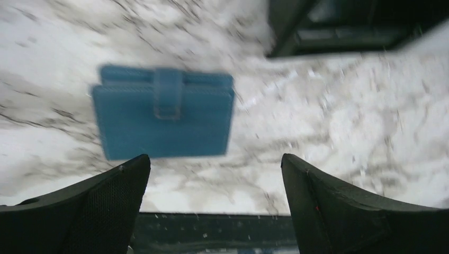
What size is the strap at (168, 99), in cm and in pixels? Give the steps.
Actual size ≈ 3.8 cm
Edge pixels: (168, 68), (168, 119)
Size in the image = 119 - 68 = 51 px
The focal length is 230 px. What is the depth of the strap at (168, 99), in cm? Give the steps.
Distance from the camera = focal length · actual size / size in the image = 230 · 3.8 / 51 = 17.1 cm
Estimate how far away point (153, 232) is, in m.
0.257
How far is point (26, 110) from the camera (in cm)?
17.4
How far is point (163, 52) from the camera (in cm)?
17.9
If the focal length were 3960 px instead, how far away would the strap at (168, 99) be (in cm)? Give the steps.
Distance from the camera = focal length · actual size / size in the image = 3960 · 3.8 / 51 = 295.1 cm
